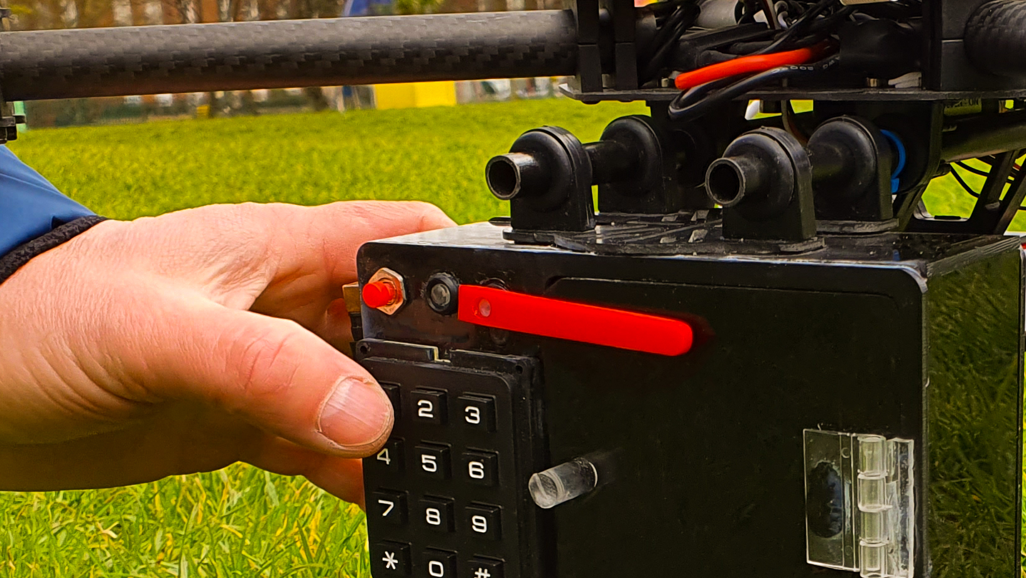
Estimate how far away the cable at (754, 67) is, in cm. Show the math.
Edge pixels: (673, 83), (835, 45)
Physical size ≈ 4.1 cm
Size in the image = √((835 − 673)² + (83 − 45)²) = 166 px
Focal length ≈ 1900 px
Distance = focal length × physical size / size in the image = 1900 × 4.1 / 166 = 46.9 cm
